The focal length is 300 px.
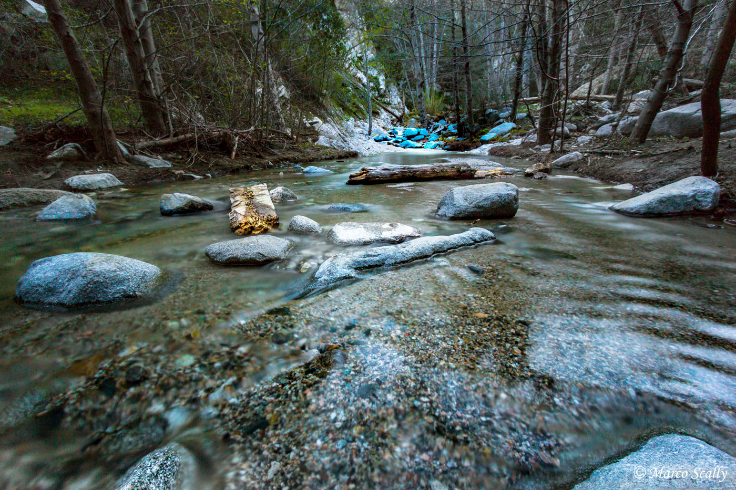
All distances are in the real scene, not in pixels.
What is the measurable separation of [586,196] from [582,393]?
391 cm

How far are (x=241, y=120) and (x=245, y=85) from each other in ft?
2.87

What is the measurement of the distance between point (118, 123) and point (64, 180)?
2935 mm

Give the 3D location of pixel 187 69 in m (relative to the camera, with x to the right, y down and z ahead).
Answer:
(-4.20, -4.11, 6.99)

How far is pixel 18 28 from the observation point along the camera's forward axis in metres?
5.99

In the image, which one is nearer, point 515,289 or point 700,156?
point 515,289

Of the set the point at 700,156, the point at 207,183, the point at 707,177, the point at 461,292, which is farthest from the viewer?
the point at 207,183

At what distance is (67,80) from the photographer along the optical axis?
7.22 metres

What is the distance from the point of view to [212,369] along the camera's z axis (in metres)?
1.17

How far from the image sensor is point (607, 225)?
9.39 feet

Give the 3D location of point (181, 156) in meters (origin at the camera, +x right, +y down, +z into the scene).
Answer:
(-3.99, -1.90, 6.41)

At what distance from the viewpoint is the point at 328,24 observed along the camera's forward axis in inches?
392

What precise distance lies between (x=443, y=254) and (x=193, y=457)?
180cm

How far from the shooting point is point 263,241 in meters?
2.27

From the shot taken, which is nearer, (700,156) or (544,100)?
(700,156)

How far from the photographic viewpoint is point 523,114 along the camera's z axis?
14.5 metres

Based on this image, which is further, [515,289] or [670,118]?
[670,118]

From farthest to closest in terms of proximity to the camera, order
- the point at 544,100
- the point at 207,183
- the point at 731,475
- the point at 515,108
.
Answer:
the point at 515,108
the point at 544,100
the point at 207,183
the point at 731,475

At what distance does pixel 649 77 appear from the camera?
894cm

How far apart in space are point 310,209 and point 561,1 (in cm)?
728

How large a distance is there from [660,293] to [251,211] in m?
3.14

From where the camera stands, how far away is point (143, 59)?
18.7 ft

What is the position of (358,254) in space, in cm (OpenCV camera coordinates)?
(-6, 6, 205)
